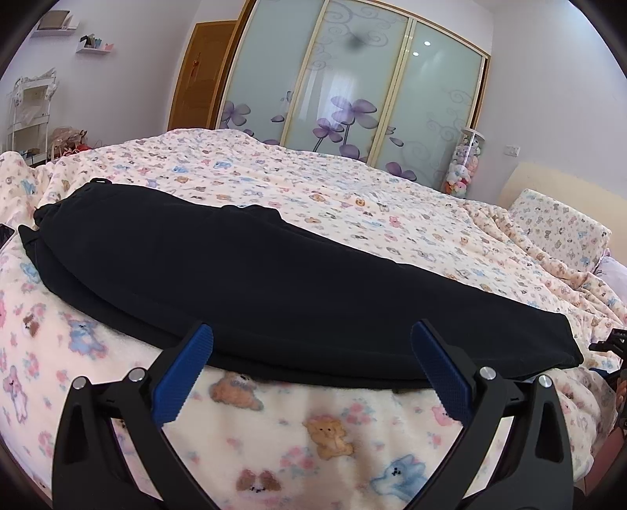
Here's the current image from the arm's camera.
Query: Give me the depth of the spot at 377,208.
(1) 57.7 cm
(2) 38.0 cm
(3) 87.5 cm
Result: 1
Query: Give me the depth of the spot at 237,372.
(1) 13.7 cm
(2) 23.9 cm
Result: 1
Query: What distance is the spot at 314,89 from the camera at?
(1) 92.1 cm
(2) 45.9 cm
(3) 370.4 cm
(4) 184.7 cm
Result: 4
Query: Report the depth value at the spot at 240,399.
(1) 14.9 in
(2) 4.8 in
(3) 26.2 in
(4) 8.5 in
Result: 2
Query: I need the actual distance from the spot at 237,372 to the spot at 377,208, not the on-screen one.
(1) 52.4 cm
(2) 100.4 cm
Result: 1
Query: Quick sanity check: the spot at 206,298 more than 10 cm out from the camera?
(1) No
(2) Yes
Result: 2
